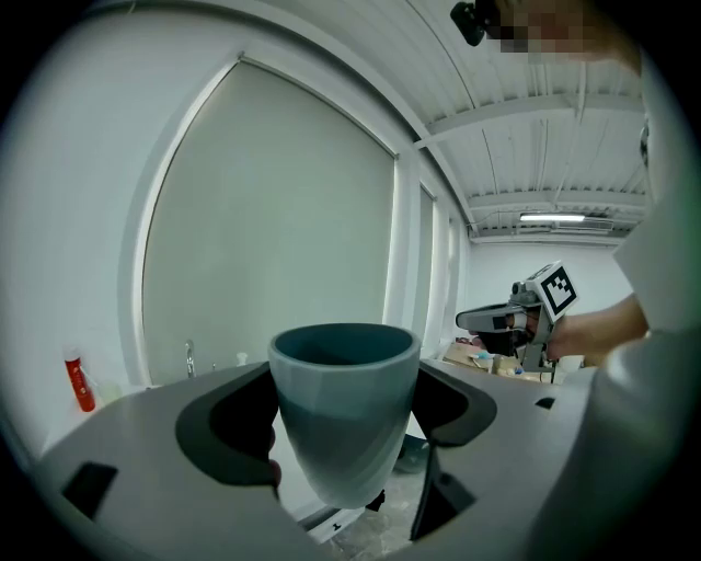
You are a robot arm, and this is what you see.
larger camera distance the point at column 321, row 185 or the cup at pixel column 344, row 405	The point at column 321, row 185.
larger camera distance the point at column 455, row 300 or the point at column 437, row 203	The point at column 455, row 300.
larger camera distance the point at column 446, row 181 or the point at column 308, row 216	The point at column 446, row 181.
larger camera distance the point at column 405, row 213 or the point at column 328, row 184	The point at column 405, row 213.
distance from the point at column 446, row 181 to the cup at pixel column 344, row 405	269.2 cm.
